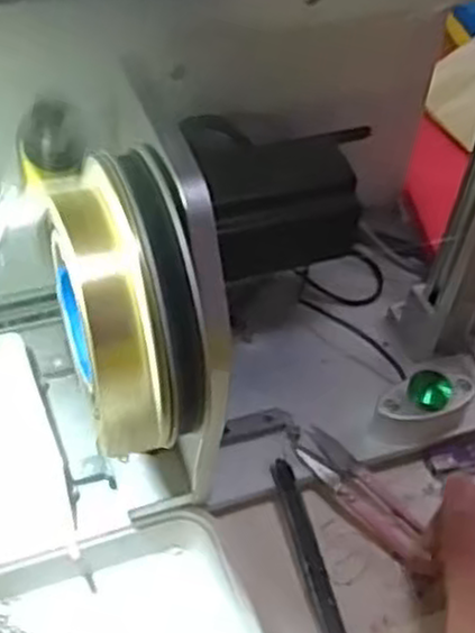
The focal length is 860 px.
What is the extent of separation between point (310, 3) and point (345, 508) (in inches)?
9.85

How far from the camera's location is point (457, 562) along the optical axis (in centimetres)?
37.9

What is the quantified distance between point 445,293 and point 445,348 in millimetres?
52

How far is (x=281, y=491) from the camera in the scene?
0.440 meters

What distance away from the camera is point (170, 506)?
0.416 metres

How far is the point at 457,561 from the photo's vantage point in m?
0.379

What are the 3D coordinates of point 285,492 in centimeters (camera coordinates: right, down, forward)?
(2.5, 9.2, 44.0)

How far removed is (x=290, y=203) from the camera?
0.456 meters

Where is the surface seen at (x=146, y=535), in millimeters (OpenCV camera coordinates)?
(-47, 114, 436)

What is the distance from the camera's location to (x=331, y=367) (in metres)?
0.495

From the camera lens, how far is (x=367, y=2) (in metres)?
0.421

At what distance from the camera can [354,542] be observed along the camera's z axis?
45.0cm

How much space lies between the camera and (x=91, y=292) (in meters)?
0.301

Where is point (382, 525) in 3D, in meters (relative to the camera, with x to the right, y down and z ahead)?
(0.076, 0.110, 0.442)

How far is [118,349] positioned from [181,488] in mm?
129
